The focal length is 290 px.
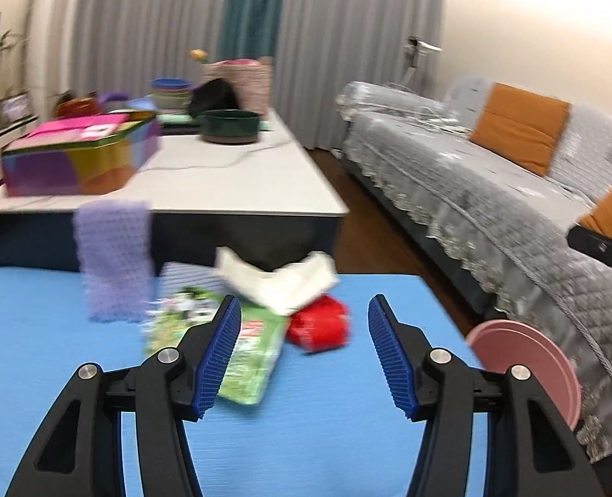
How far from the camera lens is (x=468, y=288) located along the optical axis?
754 millimetres

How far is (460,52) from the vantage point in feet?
5.04

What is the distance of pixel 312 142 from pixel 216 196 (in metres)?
1.95

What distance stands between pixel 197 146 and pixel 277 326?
1.396 feet

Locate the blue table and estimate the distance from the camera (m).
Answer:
[296, 447], 0.200 m

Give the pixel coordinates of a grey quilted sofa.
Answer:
[493,199]

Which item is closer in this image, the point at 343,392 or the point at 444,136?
the point at 343,392

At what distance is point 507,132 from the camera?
1.04m

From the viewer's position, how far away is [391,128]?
1.16 metres

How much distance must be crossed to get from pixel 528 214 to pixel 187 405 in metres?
0.74

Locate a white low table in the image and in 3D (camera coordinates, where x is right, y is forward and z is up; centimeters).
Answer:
[222, 185], at (-11.2, 36.6, 8.3)

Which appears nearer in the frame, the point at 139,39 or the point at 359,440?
the point at 359,440

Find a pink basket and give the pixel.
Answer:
[240,82]

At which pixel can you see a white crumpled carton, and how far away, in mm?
[278, 281], 326 mm

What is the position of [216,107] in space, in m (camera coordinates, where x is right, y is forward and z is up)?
(-0.216, 0.607, 0.334)

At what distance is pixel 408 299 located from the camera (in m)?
0.38

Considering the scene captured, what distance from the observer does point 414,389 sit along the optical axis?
67 millimetres

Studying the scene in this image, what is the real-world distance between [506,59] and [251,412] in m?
2.01

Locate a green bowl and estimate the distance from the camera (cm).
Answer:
[231, 124], 52.6 cm

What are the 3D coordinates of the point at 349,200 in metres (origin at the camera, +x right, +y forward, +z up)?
(0.218, 1.427, 0.239)

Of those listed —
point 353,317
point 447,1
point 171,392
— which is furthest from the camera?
point 447,1

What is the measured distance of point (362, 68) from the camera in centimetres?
186.2

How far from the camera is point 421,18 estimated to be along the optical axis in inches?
64.33
